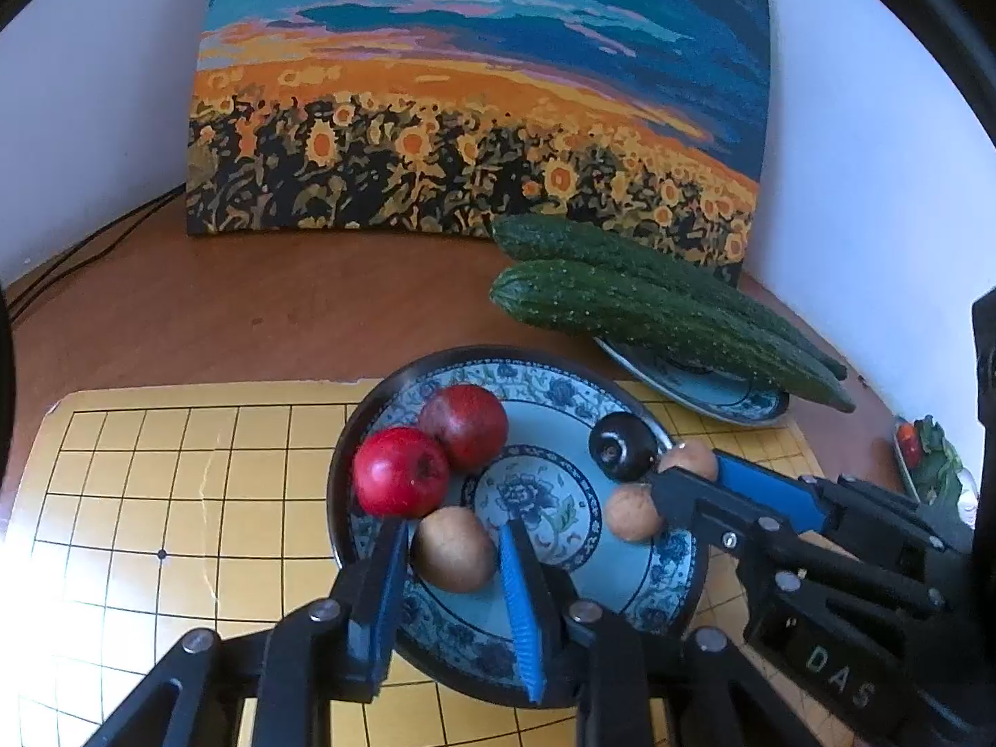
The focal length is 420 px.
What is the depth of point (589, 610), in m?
0.08
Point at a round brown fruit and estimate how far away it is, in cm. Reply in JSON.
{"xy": [451, 547], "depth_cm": 11.5}
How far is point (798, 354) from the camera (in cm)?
18.6
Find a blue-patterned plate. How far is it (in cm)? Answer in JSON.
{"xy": [717, 395], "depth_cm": 21.6}
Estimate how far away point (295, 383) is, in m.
0.18
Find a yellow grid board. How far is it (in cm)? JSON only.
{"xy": [165, 512], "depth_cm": 12.8}
